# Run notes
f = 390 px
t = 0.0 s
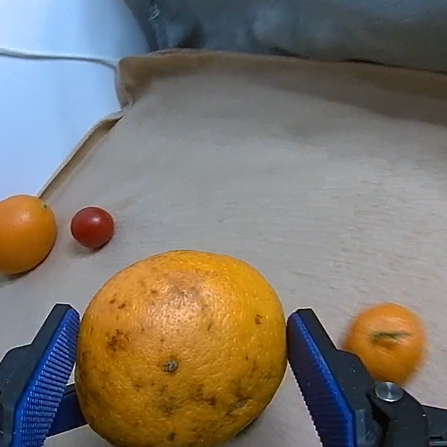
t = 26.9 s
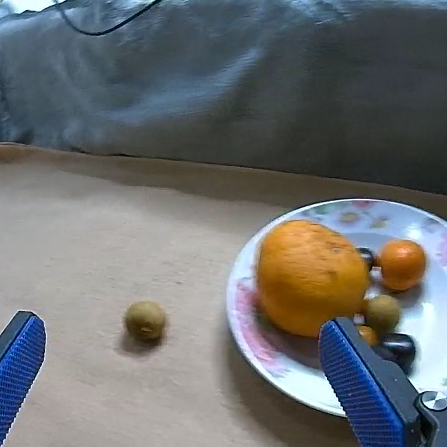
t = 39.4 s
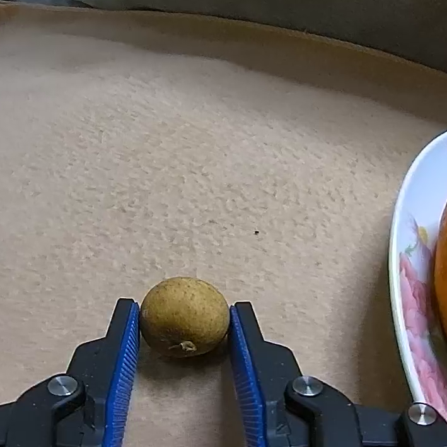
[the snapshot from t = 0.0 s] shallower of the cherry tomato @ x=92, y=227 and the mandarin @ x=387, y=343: the mandarin
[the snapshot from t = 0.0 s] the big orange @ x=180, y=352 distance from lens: 4 inches
